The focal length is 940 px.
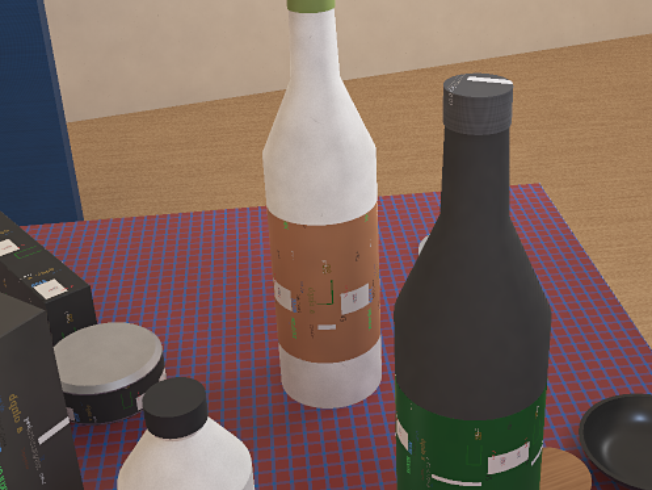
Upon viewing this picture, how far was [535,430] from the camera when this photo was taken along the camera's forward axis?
1.498ft

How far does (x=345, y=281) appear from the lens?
0.633m

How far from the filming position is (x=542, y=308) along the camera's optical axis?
17.07 inches

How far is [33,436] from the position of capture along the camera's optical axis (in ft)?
1.725

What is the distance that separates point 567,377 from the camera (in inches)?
27.46

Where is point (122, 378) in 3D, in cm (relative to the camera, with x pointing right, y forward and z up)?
(-14.2, 67.0, -9.3)

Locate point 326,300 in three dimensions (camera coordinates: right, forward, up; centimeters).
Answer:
(0.0, 63.7, -3.7)

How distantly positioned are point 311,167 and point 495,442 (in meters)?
0.223

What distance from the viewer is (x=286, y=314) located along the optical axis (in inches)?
25.92

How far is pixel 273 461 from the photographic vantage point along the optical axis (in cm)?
63.9

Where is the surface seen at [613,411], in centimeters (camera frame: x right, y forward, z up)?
(19.8, 64.0, -11.5)

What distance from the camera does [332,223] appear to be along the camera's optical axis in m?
0.609

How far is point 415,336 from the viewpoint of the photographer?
0.432 m

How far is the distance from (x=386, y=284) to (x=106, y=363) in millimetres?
255
